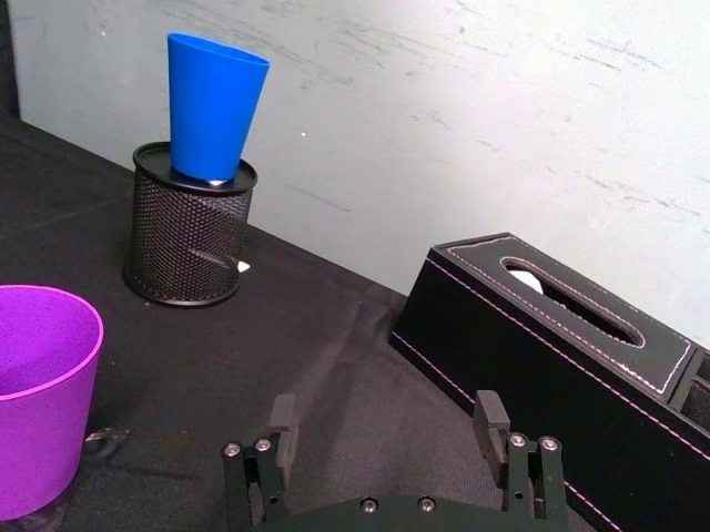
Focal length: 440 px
Query: What's the depth of the point at <323, 306> in this frame? Round it. Spell it out.
Result: Thirty-eight centimetres
Query: Measured from the camera, is the point at <468, 244> farther than the point at <203, 369>?
Result: Yes
Query: Measure the straight-line distance from the point at <301, 191> to the point at <323, 306>. Round it. Spell it out.
Result: Forty centimetres
Query: Checking: how far is the point at <597, 487> from the point at <70, 71>? Round it. Spell it out.
Result: One hundred one centimetres
Query: Estimate depth: the point at <301, 191>. Round it. Spell it out.
Result: Seventy-four centimetres
Query: Distance from camera: which is greater, the point at <661, 340> or the point at <597, 487>?
Result: The point at <661, 340>
Query: what depth is the point at <70, 71> at
Round it. Spell it out.
Result: Eighty-two centimetres
